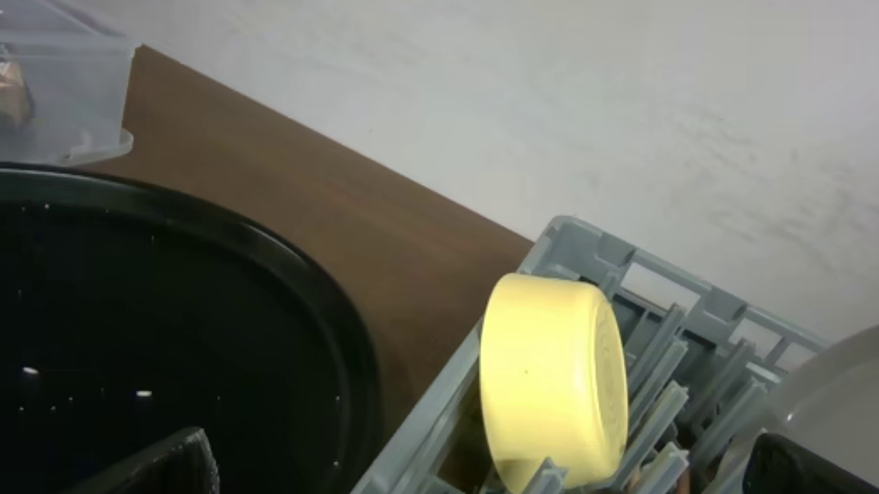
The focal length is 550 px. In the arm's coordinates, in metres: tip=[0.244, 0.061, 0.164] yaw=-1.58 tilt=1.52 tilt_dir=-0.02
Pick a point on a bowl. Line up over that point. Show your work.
Bowl: at (554, 385)
Going straight down, the gripper lands: below the picture
Gap right in the picture ≈ 0.063 m
Gap up in the picture ≈ 0.121 m
Picture right, in the arm's axes = (cos(yaw), sin(yaw)) = (cos(-1.58), sin(-1.58)) = (-0.009, -1.000)
Picture up, in the arm's axes = (-sin(yaw), cos(yaw)) = (1.000, -0.009)
Move = gap right × picture right + gap up × picture up = 0.063 × (-0.009, -1.000) + 0.121 × (1.000, -0.009) = (0.120, -0.064) m
Goal = tip + move = (0.244, 0.061) + (0.120, -0.064) = (0.364, -0.003) m
Length of the move = √(0.120² + (-0.064)²) = 0.136 m
Already lined up (within 0.02 m)? 0.136 ≥ 0.02, so no
